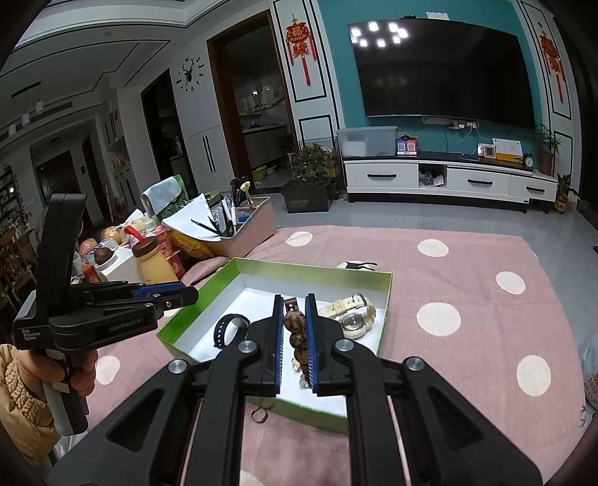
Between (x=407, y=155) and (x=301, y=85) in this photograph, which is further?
(x=301, y=85)

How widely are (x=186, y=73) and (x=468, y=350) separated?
3.442 m

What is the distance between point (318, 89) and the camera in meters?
1.766

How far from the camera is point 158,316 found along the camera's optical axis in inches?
5.79

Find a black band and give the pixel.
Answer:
[232,325]

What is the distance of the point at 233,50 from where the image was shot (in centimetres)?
262.7

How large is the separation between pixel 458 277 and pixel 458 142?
1.848 metres

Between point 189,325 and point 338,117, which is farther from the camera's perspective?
point 338,117

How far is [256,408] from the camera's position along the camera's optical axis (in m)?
0.224

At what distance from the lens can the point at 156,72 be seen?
87.87 inches

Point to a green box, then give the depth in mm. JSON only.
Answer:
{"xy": [310, 267], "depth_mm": 346}

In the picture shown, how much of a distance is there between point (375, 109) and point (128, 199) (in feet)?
13.276

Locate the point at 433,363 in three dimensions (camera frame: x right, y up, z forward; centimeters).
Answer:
(17.6, -15.3, 22.5)

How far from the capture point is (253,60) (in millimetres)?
3210

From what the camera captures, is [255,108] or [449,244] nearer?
[449,244]

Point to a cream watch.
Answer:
(355,314)

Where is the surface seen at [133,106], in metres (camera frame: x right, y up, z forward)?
(-2.601, 2.181, 2.507)

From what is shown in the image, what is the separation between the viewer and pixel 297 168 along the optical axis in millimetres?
2020

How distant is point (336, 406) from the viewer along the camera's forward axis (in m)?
0.210

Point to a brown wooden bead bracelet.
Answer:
(297, 337)

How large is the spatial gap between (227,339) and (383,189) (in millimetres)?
1715

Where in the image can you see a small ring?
(259,415)
